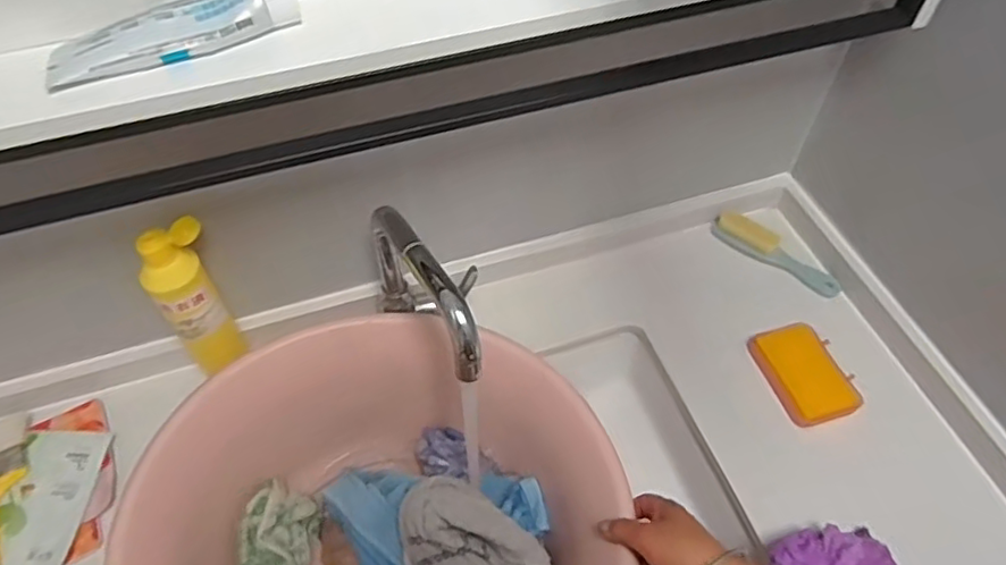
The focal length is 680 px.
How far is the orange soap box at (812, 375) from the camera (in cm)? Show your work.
Endpoints: (777, 328), (833, 420)
Actual size ~ 11.9 cm
Size in the image = sqrt((833 - 777)**2 + (420 - 328)**2) = 108 px
Depth = focal length * actual size / size in the image = 680 * 11.9 / 108 = 74.9 cm
